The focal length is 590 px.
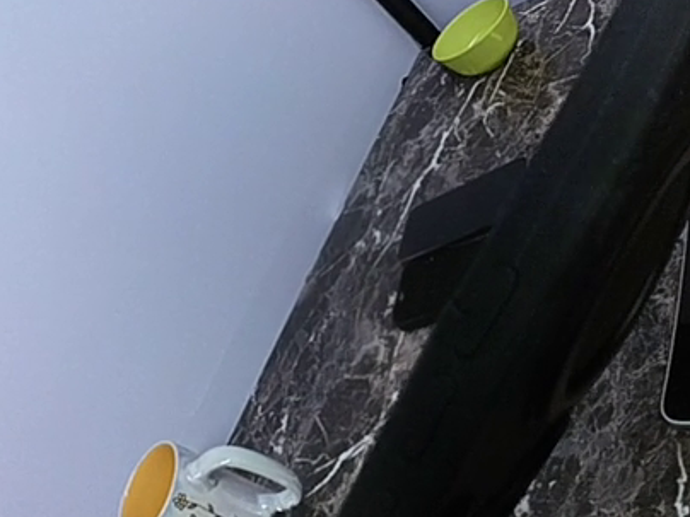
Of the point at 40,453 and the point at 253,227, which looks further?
the point at 253,227

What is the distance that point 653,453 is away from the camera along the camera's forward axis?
27.1 cm

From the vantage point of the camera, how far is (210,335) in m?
0.64

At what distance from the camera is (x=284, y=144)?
732 millimetres

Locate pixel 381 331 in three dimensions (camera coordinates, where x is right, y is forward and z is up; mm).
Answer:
(32, 519, -65)

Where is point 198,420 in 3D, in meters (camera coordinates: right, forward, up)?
(-0.162, 0.621, -0.180)

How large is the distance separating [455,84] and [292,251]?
0.950 ft

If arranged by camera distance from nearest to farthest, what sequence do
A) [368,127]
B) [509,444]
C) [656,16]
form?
[656,16] → [509,444] → [368,127]

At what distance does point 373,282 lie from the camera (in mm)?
575

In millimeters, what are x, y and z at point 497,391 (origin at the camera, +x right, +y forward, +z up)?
(19, 72, -17)

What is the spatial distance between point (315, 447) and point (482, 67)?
44.9 cm

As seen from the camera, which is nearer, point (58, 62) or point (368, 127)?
point (58, 62)

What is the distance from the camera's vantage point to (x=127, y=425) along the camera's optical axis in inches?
22.54

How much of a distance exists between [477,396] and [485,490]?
0.02 meters

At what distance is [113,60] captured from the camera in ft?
1.98

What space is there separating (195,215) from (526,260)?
0.61 m

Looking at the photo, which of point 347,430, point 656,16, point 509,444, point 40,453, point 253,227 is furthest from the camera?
point 253,227

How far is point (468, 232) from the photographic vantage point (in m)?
0.49

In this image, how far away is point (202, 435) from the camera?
0.62 metres

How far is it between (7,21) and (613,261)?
2.171ft

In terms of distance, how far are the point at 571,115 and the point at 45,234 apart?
22.96 inches

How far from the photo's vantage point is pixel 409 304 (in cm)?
50.1

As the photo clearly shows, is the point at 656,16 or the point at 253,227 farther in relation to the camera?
the point at 253,227
